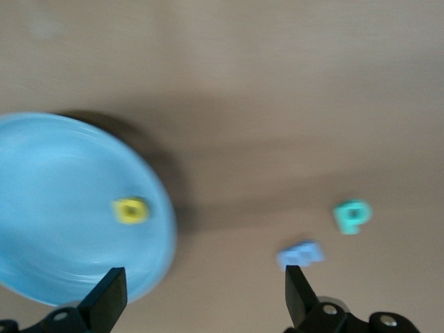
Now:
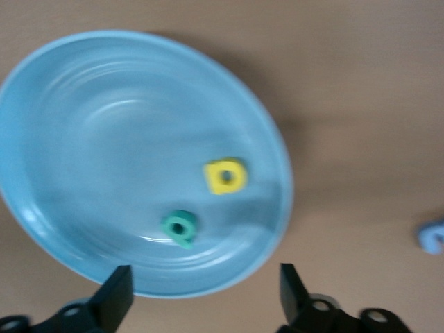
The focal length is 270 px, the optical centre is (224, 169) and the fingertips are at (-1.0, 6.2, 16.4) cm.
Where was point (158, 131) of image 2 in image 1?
[81, 178]
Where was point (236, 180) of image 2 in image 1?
[139, 213]
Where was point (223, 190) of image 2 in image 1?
[129, 221]
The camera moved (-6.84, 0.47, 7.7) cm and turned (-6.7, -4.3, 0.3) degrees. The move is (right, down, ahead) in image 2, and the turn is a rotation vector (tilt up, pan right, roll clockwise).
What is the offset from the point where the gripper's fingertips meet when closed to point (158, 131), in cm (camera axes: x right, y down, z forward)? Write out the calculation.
Same point in image 1: (81, 178)
Lens distortion: small
With the camera's turn undone = (81, 178) rotated by (6.7, 4.3, -0.3) degrees = (106, 147)
Parallax in x = 106 - 158 = -52 px
Pixels from centre = 106 - 224 = -118 px
Depth = (focal length * move right - pixels from centre * move ahead) / parallax = (270 * (-6.84) - (-118) * 7.7) / (-52) = (-1846.8 - (-908.6)) / (-52) = -938.2 / (-52) = 18.0 cm
Right of the camera = (x - centre x) * depth / focal length = (158 - 224) * 18.0 / 270 = -4.4 cm
Down from the camera = (y - centre y) * depth / focal length = (131 - 169) * 18.0 / 270 = -2.5 cm
From the fingertips = (right, down, depth) - fingertips = (-4.4, -2.5, 18.0) - (-1.0, 6.2, 16.4) = (-3.4, -8.7, 1.6) cm
Would the fingertips close on that exact spot? no
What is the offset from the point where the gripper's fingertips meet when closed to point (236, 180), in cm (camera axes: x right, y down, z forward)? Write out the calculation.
Same point in image 1: (139, 213)
Lens distortion: small
With the camera's turn undone = (139, 213) rotated by (6.7, 4.3, -0.3) degrees = (162, 181)
Parallax in x = 162 - 236 = -74 px
Pixels from centre = 162 - 224 = -62 px
Depth = (focal length * move right - pixels from centre * move ahead) / parallax = (270 * (-6.84) - (-62) * 7.7) / (-74) = (-1846.8 - (-477.4)) / (-74) = -1369.4 / (-74) = 18.5 cm
Right of the camera = (x - centre x) * depth / focal length = (236 - 224) * 18.5 / 270 = 0.8 cm
Down from the camera = (y - centre y) * depth / focal length = (180 - 169) * 18.5 / 270 = 0.8 cm
From the fingertips = (right, down, depth) - fingertips = (0.8, 0.8, 18.5) - (-1.0, 6.2, 16.4) = (1.8, -5.4, 2.1) cm
Would the fingertips close on that exact spot? no
